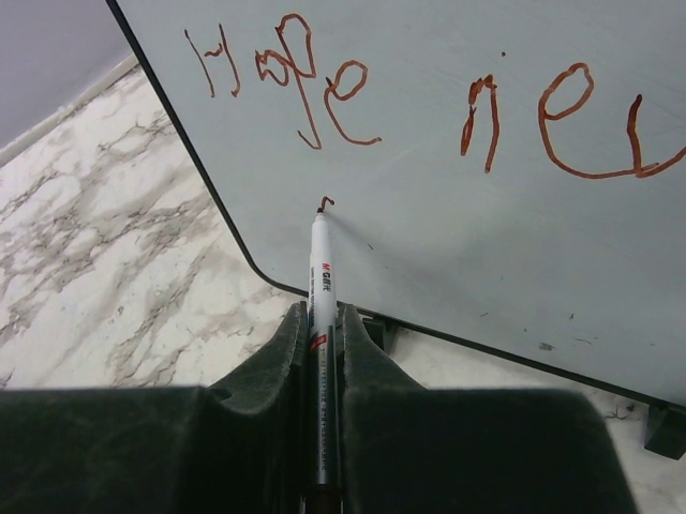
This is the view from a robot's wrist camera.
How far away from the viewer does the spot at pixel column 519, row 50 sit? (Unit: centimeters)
9.9 cm

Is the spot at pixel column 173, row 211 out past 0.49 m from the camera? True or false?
false

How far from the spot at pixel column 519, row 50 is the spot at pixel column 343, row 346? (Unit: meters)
0.083 m

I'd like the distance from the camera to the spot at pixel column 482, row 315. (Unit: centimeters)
19.3 cm

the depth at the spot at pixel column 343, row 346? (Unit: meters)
0.105 m

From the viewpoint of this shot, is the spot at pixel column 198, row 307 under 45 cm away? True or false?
true

